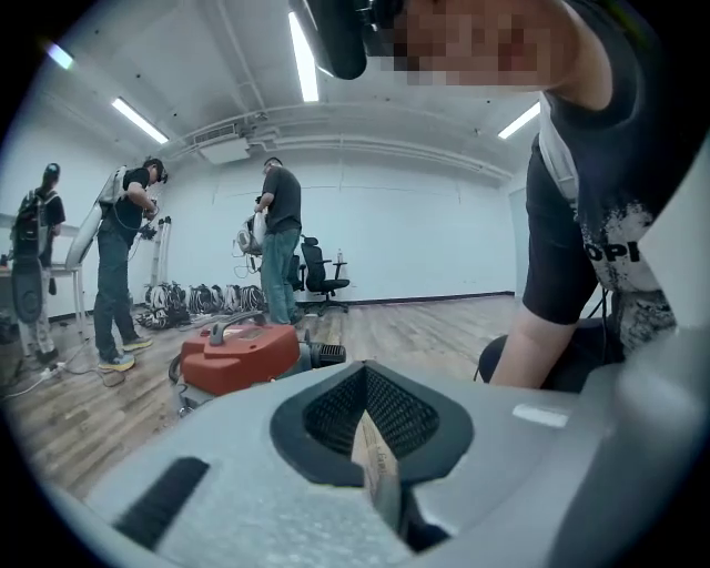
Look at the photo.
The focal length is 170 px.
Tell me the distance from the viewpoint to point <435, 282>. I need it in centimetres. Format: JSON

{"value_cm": 305}

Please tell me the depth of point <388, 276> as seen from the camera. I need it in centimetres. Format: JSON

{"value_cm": 297}

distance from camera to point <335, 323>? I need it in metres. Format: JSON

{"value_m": 1.87}

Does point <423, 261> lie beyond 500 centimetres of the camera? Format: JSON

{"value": false}

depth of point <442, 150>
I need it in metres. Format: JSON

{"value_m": 2.39}

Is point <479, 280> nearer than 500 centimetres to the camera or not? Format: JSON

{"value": true}

